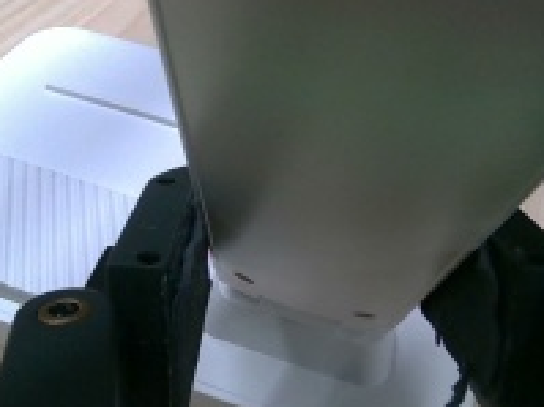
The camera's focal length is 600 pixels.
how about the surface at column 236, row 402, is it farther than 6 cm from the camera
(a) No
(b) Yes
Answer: (b) Yes
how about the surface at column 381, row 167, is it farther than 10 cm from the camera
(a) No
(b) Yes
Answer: (a) No
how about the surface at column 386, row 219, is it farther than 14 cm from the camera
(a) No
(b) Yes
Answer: (a) No
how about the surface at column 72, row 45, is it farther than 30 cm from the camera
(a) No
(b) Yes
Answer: (a) No
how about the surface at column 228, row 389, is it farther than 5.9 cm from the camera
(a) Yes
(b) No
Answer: (a) Yes
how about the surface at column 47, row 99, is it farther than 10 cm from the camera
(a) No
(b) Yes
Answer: (b) Yes
